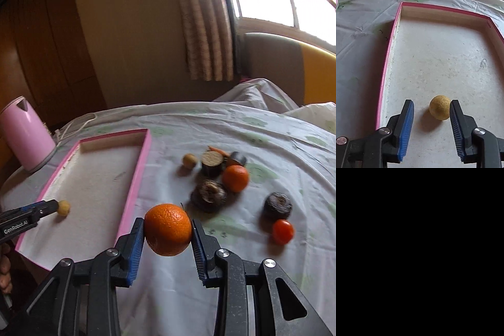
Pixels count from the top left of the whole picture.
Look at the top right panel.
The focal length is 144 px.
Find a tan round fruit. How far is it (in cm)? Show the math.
Location: (440, 110)
Opposite edges: (438, 119), (440, 94)
Size in pixels = sqrt((440 - 438)**2 + (119 - 94)**2) = 25 px
Physical size ~ 2.6 cm
Depth = focal length * physical size / size in pixels = 144 * 2.6 / 25 = 15.0 cm
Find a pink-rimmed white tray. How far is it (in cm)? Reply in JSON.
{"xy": [458, 54], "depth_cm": 22.7}
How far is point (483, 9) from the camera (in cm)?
36.0
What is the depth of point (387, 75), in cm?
16.3
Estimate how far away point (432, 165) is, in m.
0.119
